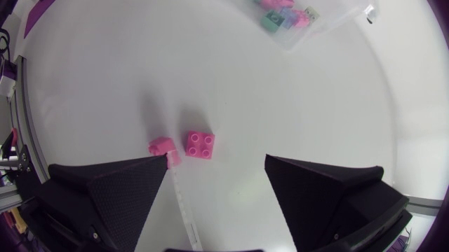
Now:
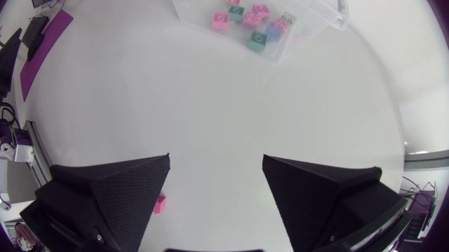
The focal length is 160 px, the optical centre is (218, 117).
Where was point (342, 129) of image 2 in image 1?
[340, 145]
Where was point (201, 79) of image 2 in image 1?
[202, 44]
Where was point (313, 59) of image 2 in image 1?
[327, 63]
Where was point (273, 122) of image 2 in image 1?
[269, 112]
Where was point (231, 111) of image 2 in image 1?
[225, 86]
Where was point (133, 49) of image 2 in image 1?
[141, 2]
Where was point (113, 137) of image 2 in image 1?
[90, 85]
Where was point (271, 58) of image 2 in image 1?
[284, 45]
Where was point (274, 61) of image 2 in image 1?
[286, 50]
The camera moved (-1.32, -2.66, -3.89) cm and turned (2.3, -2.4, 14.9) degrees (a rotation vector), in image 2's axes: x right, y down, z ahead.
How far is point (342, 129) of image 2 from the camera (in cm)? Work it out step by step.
Match in image 1: (340, 145)
Lens distortion: too large to triangulate
Estimated depth ≈ 27.2 cm
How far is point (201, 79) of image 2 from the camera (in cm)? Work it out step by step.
Match in image 1: (202, 44)
Lens distortion: too large to triangulate
Estimated depth ≈ 26.7 cm
